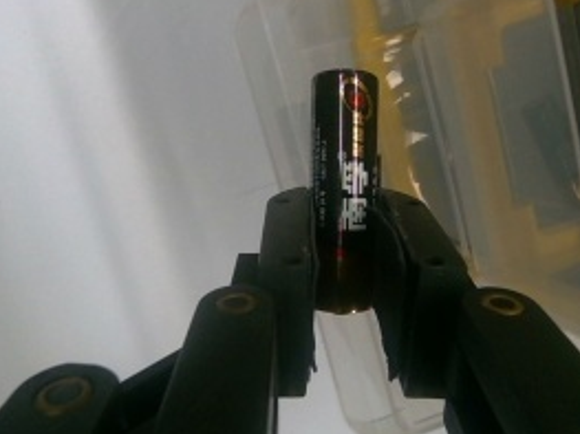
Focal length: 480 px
The z-distance from the camera to pixel (x=151, y=153) is 29.6cm.
Looking through the camera, pixel (x=76, y=335) is about 30.3cm away.
Of pixel (x=391, y=128) and pixel (x=336, y=278), the one nearer the lens is pixel (x=336, y=278).
The photo places pixel (x=16, y=155) at a depth of 28.3cm.
